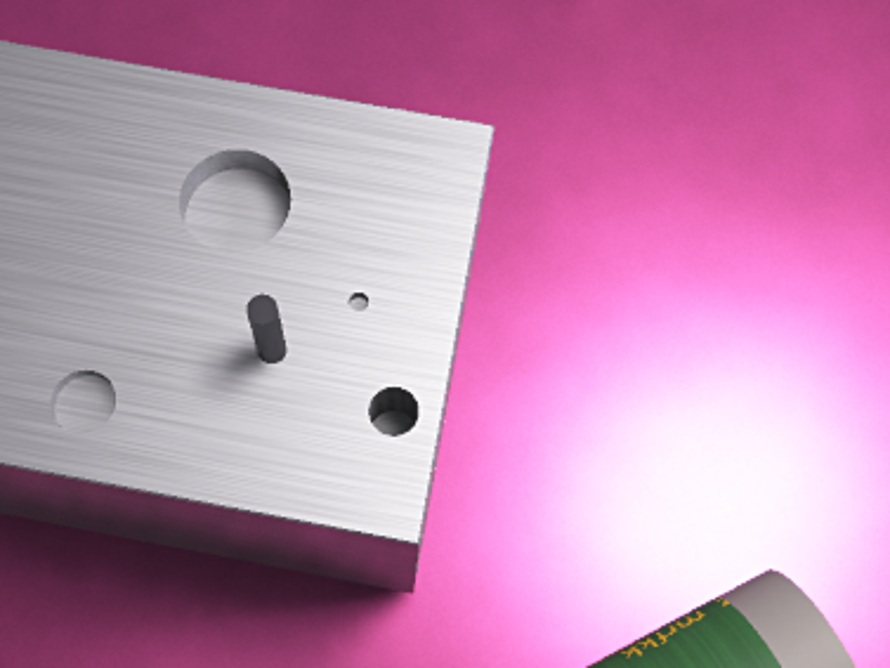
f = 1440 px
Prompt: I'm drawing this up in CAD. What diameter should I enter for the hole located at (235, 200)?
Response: 26 mm

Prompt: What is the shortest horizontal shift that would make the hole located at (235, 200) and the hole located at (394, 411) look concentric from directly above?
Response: 62 mm

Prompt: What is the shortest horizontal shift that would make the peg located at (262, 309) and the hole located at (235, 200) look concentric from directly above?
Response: 37 mm

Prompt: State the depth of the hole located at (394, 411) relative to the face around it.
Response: 21 mm

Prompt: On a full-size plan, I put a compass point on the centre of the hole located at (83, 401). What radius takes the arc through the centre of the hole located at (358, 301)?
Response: 64 mm

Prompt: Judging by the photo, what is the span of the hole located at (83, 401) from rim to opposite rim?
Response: 14 mm

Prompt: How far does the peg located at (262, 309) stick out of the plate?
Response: 28 mm

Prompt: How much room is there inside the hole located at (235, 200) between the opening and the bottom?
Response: 11 mm

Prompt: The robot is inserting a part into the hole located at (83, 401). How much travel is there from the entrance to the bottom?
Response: 4 mm

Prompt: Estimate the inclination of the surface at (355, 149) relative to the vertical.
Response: 90 degrees

